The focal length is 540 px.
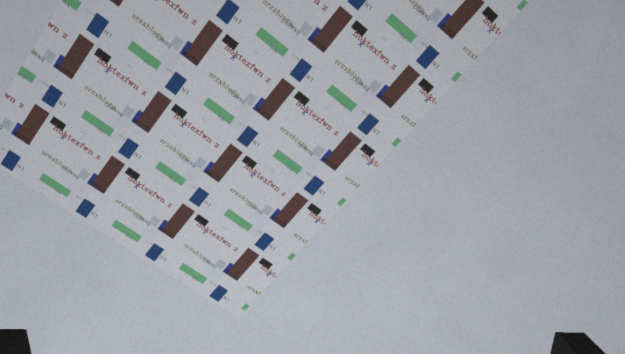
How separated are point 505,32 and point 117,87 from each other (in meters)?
0.236

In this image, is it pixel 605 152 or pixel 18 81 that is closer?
pixel 18 81

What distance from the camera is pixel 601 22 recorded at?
0.321 m

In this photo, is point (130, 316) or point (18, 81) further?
point (130, 316)

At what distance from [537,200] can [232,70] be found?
0.719 feet

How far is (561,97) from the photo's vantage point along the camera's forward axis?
338 millimetres

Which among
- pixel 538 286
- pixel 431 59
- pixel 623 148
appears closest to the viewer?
pixel 431 59

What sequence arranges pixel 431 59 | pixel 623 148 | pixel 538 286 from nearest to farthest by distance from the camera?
pixel 431 59 → pixel 623 148 → pixel 538 286

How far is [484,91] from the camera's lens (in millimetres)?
336

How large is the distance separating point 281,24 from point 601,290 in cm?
29.6

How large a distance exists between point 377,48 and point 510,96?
0.089 metres

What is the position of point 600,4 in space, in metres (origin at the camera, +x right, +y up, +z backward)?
(0.168, 0.101, -0.317)

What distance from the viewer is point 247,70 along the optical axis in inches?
12.97

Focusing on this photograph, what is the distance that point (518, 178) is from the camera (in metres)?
0.359

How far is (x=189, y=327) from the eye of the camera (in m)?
0.404

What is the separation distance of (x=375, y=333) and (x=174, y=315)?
0.150 meters

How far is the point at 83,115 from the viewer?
0.340m

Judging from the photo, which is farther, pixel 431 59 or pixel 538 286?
pixel 538 286

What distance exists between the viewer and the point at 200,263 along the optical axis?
382 mm

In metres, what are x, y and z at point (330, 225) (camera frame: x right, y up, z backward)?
(0.013, -0.033, -0.371)

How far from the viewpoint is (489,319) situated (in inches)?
15.88

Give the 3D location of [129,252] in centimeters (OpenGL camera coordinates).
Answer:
(-12.7, -5.3, -37.8)

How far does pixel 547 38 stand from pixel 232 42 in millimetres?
188
